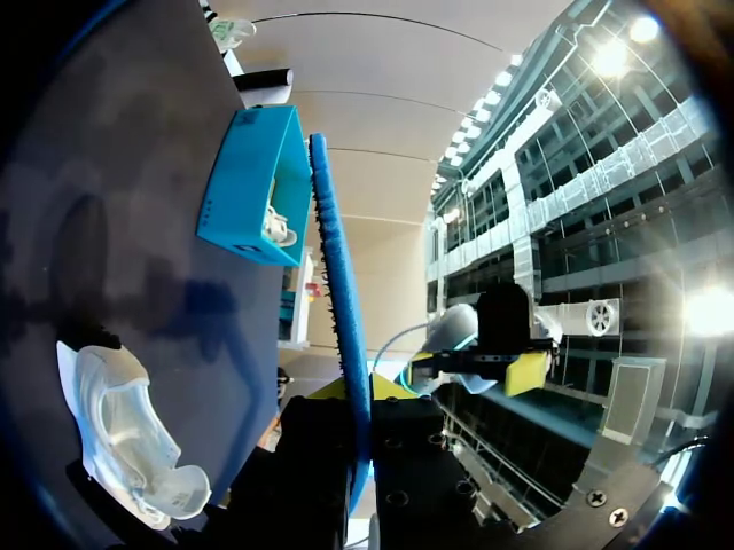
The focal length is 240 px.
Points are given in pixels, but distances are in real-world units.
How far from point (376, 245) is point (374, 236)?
0.393 ft

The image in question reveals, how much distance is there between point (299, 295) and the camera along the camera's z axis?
1803 millimetres

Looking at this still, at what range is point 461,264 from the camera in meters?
6.58

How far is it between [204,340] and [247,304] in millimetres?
241

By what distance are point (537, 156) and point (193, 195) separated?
20.640 feet

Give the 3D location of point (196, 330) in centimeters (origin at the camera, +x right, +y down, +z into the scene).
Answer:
(-32.9, 9.8, 38.5)

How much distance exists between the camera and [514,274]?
463.7 cm

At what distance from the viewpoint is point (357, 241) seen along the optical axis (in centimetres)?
271.9

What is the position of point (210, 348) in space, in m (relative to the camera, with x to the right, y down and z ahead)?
(-0.335, 0.149, 0.435)

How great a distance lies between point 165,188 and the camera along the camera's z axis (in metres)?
0.25

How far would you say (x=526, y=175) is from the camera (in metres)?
4.40

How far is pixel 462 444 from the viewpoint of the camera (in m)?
5.32

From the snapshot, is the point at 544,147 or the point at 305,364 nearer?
the point at 305,364

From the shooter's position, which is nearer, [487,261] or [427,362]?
[427,362]

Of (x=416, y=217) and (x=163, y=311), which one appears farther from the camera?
(x=416, y=217)

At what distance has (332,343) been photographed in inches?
90.35

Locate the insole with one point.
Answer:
(340, 297)

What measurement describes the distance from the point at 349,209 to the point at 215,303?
2471 millimetres
